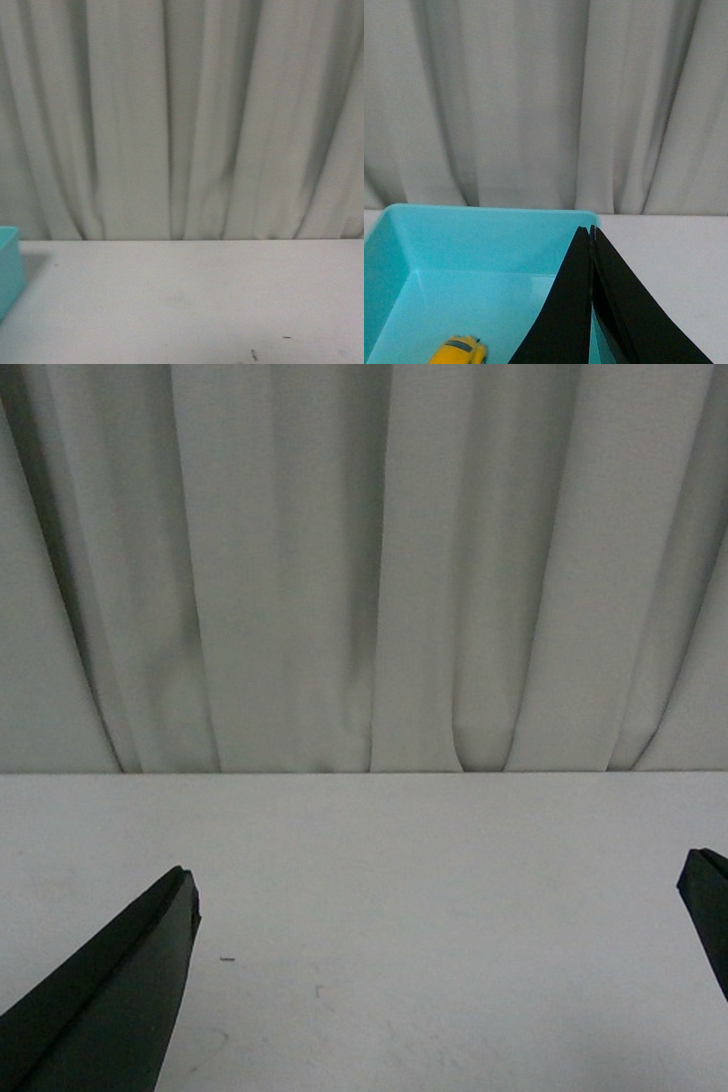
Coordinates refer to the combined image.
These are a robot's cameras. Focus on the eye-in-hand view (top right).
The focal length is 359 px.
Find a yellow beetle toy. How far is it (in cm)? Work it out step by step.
Pixel: (458, 351)
Edges: (437, 349), (486, 349)
Size in the image = 486 − 437 = 49 px
Actual size ≈ 4.9 cm
Distance = focal length × actual size ÷ size in the image = 359 × 4.9 ÷ 49 = 35.9 cm
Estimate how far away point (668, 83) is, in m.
0.433
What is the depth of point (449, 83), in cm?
42.9
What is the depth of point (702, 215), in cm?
54.5
